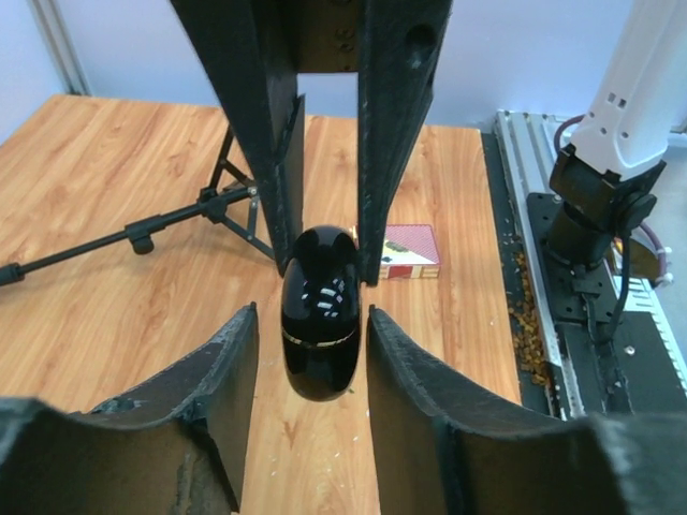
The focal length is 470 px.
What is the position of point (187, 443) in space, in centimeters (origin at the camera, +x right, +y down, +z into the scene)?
(-2.1, 2.5, 6.0)

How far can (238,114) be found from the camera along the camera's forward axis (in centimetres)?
12.3

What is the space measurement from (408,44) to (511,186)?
0.58 metres

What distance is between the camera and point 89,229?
54.9 centimetres

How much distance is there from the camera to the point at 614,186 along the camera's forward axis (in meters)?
0.43

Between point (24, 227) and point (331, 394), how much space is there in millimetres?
572

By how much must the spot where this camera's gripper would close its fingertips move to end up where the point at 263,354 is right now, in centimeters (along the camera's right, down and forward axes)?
(-6.8, 7.6, 29.9)

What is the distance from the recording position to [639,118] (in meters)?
0.39

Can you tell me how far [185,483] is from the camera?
5.9 cm

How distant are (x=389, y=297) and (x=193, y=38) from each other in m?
0.41

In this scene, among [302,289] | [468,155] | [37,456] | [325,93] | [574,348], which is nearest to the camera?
[37,456]

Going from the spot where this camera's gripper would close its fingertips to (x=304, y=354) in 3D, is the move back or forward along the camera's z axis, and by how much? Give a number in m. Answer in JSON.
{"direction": "back", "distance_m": 0.025}

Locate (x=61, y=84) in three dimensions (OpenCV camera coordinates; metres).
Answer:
(-0.487, -0.300, 0.771)

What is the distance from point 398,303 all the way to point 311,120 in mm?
368

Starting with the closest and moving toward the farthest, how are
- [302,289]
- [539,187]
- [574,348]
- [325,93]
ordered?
[302,289]
[574,348]
[539,187]
[325,93]

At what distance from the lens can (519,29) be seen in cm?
67.4

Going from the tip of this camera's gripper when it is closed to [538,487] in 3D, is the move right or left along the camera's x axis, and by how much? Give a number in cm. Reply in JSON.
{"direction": "right", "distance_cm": 2.8}

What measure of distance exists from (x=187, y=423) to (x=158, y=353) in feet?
1.36

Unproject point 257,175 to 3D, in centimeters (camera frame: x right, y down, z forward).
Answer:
(-2.5, -2.4, 13.4)

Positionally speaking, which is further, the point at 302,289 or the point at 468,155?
the point at 468,155

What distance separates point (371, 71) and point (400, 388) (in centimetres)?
7.6

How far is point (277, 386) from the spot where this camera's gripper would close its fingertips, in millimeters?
300

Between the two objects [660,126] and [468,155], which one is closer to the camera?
[660,126]

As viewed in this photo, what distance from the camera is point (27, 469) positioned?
0.101 ft

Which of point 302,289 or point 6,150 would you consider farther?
point 6,150

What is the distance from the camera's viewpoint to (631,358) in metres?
0.46

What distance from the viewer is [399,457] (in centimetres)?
8.9
